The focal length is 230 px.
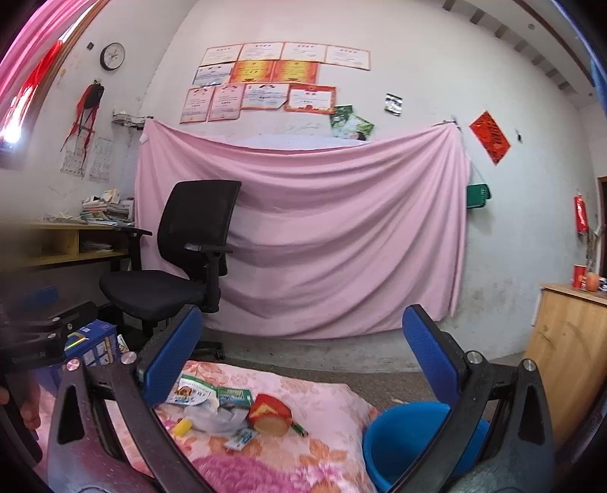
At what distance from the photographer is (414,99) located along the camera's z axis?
1.103 meters

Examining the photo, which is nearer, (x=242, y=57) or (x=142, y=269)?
(x=142, y=269)

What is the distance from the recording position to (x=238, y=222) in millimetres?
1118

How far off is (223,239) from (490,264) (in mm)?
1537

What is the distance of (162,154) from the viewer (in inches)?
42.90

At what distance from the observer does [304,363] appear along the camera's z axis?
1.177 metres

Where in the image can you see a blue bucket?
(398, 444)

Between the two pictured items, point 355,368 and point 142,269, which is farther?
point 355,368

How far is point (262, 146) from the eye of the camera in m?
1.138

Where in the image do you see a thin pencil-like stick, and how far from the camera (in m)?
(300, 429), 0.260 m

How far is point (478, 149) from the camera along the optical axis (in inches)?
42.75

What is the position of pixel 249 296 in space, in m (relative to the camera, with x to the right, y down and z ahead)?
(-0.243, 0.270, 1.097)

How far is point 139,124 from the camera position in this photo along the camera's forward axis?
3.643 feet

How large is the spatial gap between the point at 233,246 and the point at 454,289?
1.183 meters

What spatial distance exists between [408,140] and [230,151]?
94.6 centimetres

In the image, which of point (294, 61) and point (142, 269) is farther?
point (294, 61)

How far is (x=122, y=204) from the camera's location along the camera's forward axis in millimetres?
1065

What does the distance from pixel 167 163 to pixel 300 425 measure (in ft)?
4.321

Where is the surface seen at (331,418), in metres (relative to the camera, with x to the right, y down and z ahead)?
(0.052, 0.282, 0.291)
